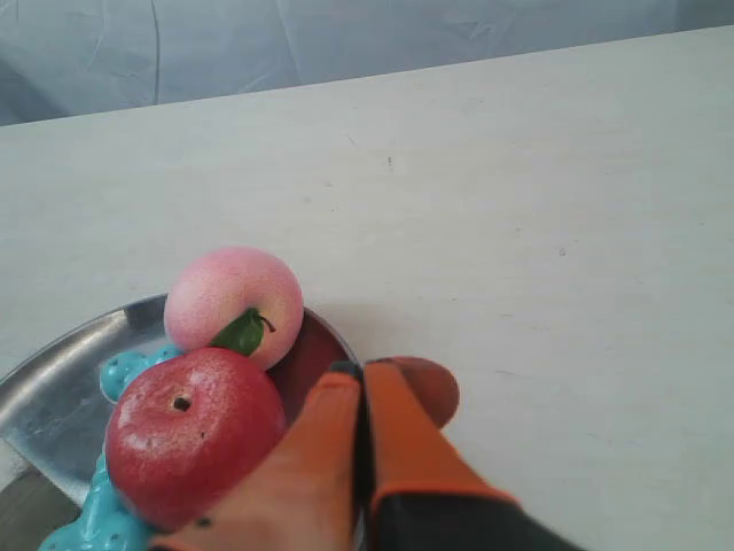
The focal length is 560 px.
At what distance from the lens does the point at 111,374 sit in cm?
33.3

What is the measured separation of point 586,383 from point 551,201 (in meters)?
0.163

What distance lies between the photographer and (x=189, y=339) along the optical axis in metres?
0.295

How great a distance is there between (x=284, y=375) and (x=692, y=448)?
0.208 meters

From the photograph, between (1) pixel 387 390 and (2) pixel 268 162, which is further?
(2) pixel 268 162

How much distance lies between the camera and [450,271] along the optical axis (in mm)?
386

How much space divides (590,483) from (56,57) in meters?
0.930

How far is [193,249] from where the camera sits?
46.7 cm

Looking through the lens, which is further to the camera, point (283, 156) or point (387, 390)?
point (283, 156)

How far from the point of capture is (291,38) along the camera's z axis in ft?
2.566

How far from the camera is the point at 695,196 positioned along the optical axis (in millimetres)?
395

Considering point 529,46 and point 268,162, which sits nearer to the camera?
point 268,162

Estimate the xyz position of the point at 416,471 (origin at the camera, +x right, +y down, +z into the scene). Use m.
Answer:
(0.007, 0.029, 0.076)

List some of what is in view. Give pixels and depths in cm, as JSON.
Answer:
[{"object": "steel plate", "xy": [57, 380], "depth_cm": 36.4}]

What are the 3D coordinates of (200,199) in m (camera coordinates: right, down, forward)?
(-0.154, -0.050, 0.527)

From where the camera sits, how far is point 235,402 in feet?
0.812

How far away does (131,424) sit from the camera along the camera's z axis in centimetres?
24.6

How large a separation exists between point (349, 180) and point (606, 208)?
0.693ft
